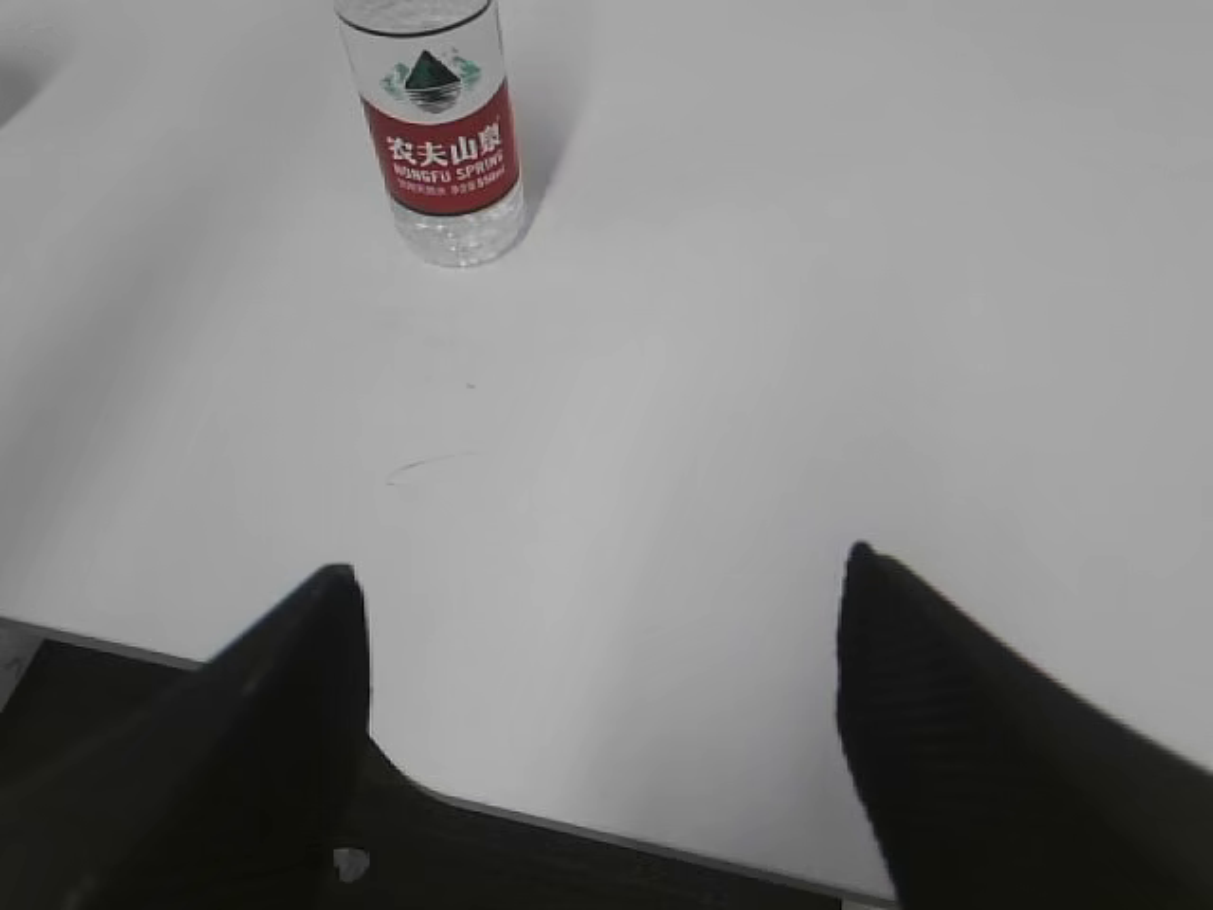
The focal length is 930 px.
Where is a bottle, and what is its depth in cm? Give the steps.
Location: (440, 133)
Endpoints: (372, 138), (514, 115)
Size in pixels = √((514 - 372)² + (138 - 115)²) = 144 px
True size ≈ 6.1 cm
Distance from the camera = focal length · true size / size in pixels = 930 · 6.1 / 144 = 39.4 cm
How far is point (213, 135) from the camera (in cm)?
51.1
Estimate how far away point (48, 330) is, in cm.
43.4
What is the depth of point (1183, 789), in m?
0.07
